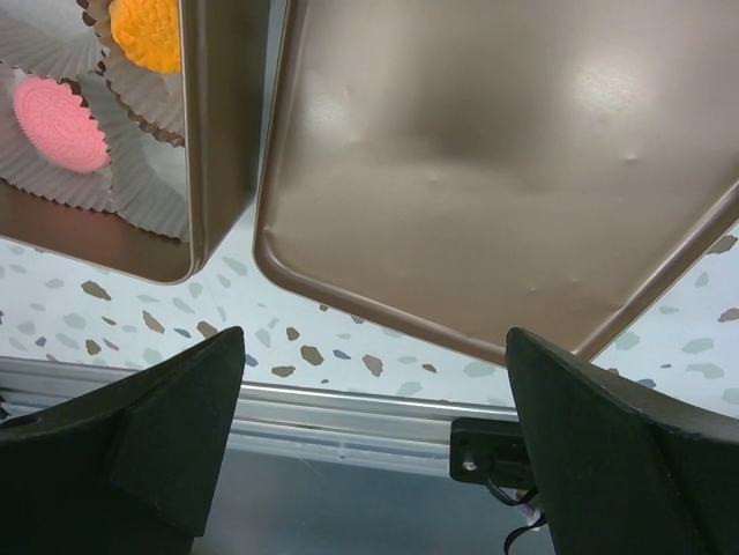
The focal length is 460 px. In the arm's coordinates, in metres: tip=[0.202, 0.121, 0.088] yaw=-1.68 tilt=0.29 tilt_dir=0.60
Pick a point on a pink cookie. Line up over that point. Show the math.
Pink cookie: pixel (54, 120)
Going straight down, the gripper lands at: (410, 215)
Error right in the image ≈ -0.163 m
Error up in the image ≈ 0.039 m
Image right, in the arm's axes = (cos(yaw), sin(yaw)) = (cos(-1.68), sin(-1.68)) = (-0.109, -0.994)
Image up, in the arm's axes = (-sin(yaw), cos(yaw)) = (0.994, -0.109)
Move = error right × image right + error up × image up = -0.163 × (-0.109, -0.994) + 0.039 × (0.994, -0.109) = (0.057, 0.158) m
Goal = tip + move = (0.202, 0.121) + (0.057, 0.158) = (0.259, 0.279) m
Distance to move = √(0.057² + 0.158²) = 0.168 m
Lined up already (within 0.02 m)? 0.168 ≥ 0.02, so no
